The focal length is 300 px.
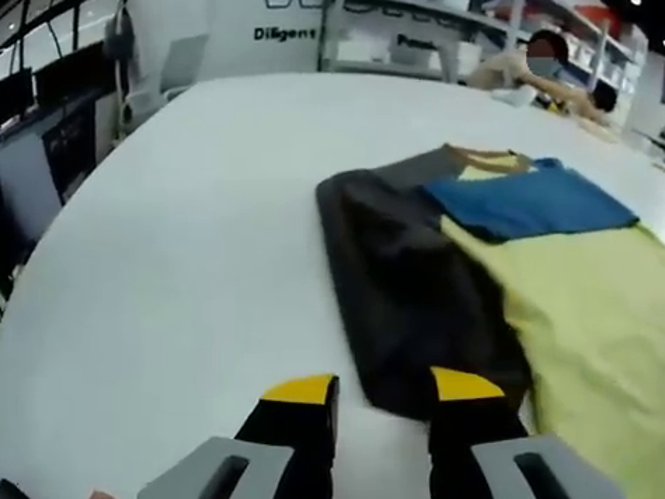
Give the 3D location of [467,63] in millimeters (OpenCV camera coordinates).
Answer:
(1057, -1543, 1921)

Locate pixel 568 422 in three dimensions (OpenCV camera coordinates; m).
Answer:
(0.109, 0.088, 0.091)

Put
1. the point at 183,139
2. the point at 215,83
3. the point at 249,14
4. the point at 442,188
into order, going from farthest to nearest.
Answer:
1. the point at 249,14
2. the point at 215,83
3. the point at 183,139
4. the point at 442,188

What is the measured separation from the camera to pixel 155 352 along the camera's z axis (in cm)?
13.2

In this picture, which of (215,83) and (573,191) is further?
(215,83)

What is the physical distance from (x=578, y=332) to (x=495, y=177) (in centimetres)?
20.5

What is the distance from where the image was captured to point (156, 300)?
158 millimetres

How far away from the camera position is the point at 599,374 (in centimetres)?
10.7

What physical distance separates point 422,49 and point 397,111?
99.61 inches

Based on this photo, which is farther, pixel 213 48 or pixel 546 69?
pixel 213 48

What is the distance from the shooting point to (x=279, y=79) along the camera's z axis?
0.760m

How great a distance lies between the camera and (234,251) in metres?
0.194

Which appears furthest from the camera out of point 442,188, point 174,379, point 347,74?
point 347,74

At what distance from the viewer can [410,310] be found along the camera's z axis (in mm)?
145

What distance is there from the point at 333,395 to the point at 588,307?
18.3 cm

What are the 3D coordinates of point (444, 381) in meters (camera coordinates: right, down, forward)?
(0.036, 0.045, 0.088)

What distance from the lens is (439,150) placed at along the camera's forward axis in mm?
333

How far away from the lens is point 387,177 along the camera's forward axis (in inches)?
10.53

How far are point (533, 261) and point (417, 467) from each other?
16.5 cm

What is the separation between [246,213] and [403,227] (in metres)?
0.122

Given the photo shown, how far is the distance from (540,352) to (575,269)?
0.351 feet

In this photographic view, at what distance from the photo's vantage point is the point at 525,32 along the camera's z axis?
5.591 feet

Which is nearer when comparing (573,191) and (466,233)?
(466,233)
